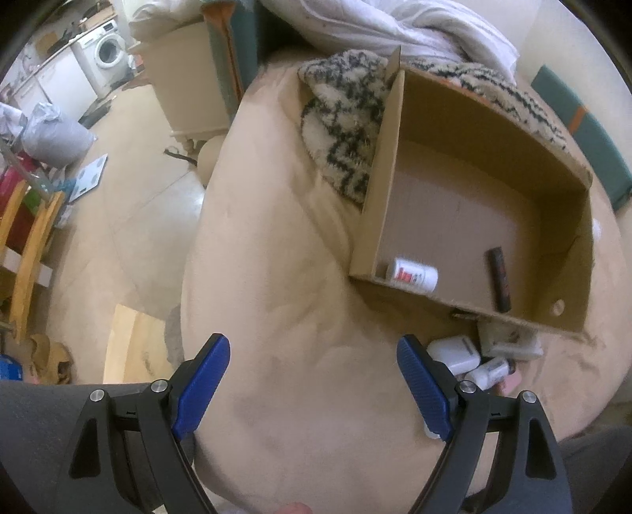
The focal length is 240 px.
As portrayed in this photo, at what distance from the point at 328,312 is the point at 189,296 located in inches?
5.61

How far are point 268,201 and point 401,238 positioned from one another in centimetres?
14.9

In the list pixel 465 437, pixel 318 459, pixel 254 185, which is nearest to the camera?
pixel 465 437

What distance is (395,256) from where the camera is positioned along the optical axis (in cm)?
23.9

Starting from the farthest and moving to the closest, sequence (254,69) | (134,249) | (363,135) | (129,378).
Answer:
1. (134,249)
2. (129,378)
3. (254,69)
4. (363,135)

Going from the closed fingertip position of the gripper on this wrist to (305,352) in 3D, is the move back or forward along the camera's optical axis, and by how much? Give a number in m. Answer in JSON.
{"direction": "forward", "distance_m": 0.078}

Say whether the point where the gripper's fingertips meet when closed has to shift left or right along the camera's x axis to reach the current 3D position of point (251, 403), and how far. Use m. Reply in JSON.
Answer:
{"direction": "left", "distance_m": 0.056}

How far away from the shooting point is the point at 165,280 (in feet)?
2.319

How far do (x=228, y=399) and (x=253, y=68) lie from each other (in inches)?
21.39

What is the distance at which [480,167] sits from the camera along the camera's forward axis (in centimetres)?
23.9

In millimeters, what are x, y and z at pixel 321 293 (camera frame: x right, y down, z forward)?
(8, 22, 227)

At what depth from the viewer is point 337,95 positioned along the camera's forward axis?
24.2 centimetres

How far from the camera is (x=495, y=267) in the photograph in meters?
0.231

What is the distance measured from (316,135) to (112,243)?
0.947 meters

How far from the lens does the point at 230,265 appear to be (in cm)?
23.5

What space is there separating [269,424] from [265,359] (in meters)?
0.062

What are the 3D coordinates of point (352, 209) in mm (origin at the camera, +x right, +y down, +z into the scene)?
(42, -64, 257)

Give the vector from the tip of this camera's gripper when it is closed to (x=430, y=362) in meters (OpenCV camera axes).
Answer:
(0.048, 0.003, -0.045)

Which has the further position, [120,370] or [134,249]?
[134,249]

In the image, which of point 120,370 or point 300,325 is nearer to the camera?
point 300,325

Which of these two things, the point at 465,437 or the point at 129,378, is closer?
the point at 465,437

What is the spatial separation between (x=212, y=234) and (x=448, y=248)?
0.263 m

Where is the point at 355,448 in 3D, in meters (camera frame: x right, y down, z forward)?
(0.039, 0.166, 0.179)

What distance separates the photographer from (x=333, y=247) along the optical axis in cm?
24.2

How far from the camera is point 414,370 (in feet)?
0.301

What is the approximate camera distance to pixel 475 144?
7.95 inches

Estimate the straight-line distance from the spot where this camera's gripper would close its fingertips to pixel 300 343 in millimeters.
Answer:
88
